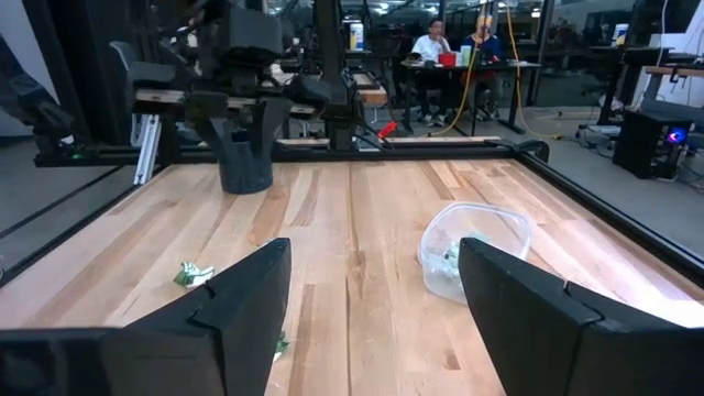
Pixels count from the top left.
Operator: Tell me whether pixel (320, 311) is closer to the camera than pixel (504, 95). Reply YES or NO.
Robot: YES.
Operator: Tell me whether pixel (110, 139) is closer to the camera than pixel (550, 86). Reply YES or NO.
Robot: YES.
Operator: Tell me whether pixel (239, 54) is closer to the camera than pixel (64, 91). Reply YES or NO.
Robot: YES.
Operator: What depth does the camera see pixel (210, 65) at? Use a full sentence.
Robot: The distance from the camera to pixel (210, 65) comes out to 30.9 cm.
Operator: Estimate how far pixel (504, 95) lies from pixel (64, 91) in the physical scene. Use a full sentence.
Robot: The Euclidean distance from pixel (64, 91) to pixel (504, 95) measures 403.4 cm.
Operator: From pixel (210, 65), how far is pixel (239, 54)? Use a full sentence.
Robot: The segment joining pixel (210, 65) and pixel (239, 54) has a length of 3.2 cm.
